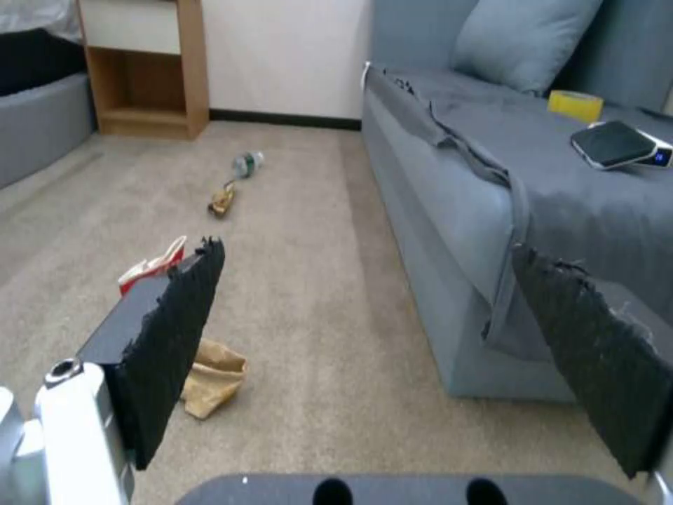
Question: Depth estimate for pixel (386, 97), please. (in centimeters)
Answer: 106.7

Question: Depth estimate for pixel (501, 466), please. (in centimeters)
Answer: 52.7

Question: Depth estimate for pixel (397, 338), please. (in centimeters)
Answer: 71.9

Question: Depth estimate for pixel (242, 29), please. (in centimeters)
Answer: 170.0

